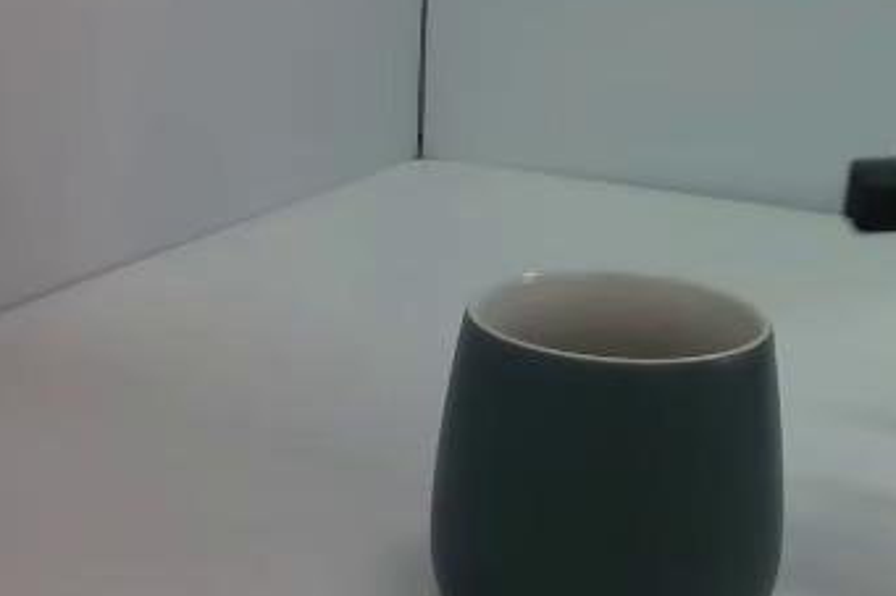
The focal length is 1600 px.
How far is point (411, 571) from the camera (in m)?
0.46
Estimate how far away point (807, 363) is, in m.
0.66
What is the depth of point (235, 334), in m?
0.66
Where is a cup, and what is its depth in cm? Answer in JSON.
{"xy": [608, 473], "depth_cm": 39.0}
